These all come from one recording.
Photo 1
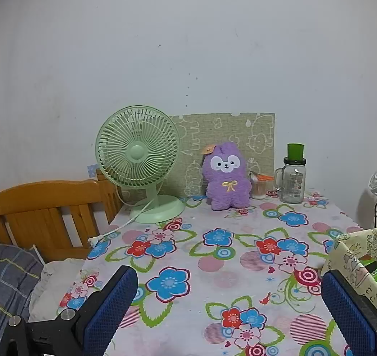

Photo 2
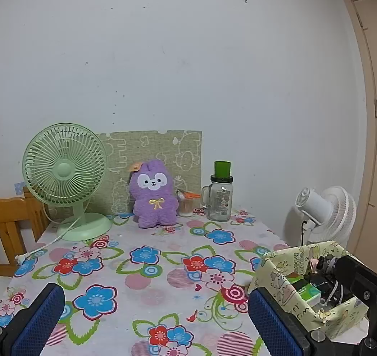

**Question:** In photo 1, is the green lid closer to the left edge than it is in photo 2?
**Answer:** no

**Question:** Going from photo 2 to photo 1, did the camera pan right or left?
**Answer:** left

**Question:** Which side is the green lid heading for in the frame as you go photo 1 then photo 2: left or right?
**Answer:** left

